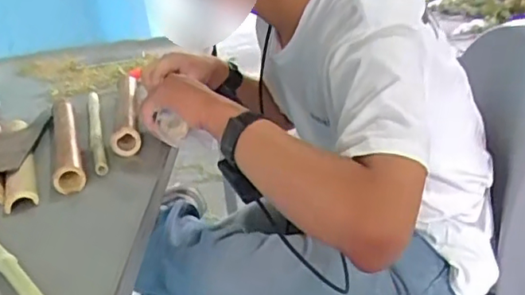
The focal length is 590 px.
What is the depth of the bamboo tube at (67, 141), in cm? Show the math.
Endpoints: (55, 102), (73, 193)
Physical size ≈ 12.5 cm
Size in the image = √((73 − 55)² + (193 − 102)²) = 93 px
Distance from the camera = focal length × physical size / size in the image = 590 × 12.5 / 93 = 79.3 cm
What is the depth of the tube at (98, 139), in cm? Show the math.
Endpoints: (90, 92), (101, 176)
Physical size ≈ 12.7 cm
Size in the image = √((101 − 90)² + (176 − 92)²) = 85 px
Distance from the camera = focal length × physical size / size in the image = 590 × 12.7 / 85 = 88.2 cm
